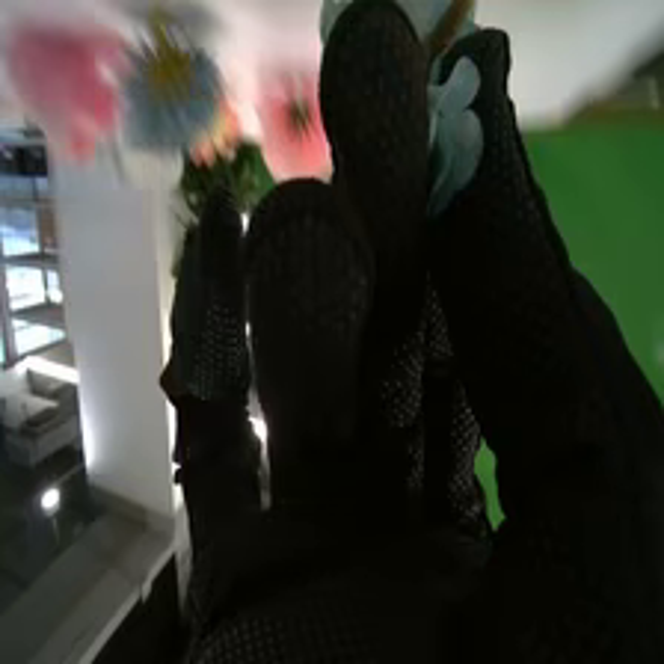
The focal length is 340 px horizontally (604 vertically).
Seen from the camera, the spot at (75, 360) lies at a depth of 3.09 metres.
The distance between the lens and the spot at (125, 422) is 3.02 metres.
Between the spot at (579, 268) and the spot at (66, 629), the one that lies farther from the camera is the spot at (66, 629).
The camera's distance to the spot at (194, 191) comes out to 2.84 metres.
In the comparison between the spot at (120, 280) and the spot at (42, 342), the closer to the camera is the spot at (120, 280).
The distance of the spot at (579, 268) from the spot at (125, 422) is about 3.37 metres.
